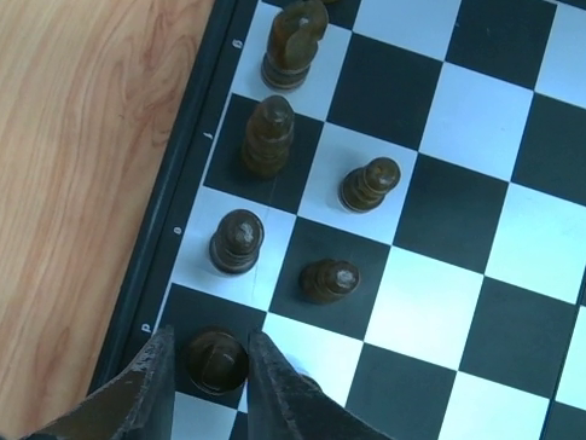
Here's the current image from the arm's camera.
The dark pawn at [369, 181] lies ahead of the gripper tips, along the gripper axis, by 4.6 cm.
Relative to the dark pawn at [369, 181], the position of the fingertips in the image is lower.
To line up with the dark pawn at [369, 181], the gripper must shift right.
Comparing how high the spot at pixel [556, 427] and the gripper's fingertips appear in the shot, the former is lower.
